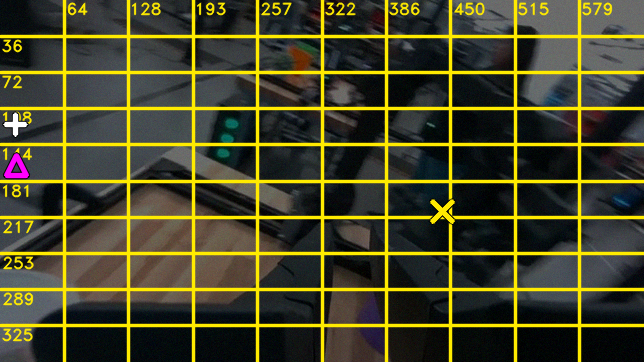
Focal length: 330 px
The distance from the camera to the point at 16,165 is 1.74 m.
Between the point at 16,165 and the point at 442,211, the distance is 2.25 m.
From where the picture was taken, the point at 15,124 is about 2.01 m away.
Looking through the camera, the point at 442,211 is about 0.42 m away.
